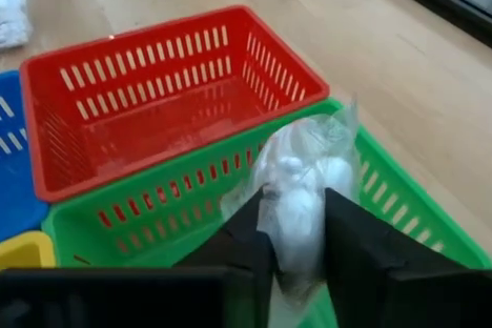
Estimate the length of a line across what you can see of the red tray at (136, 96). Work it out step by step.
Real size ≈ 15.2 cm
Edges: (29, 136), (282, 41)
Size in pixels = √((282 - 29)² + (136 - 41)²) = 270 px
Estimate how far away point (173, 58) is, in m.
0.24
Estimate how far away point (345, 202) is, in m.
0.09
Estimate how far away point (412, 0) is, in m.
0.37
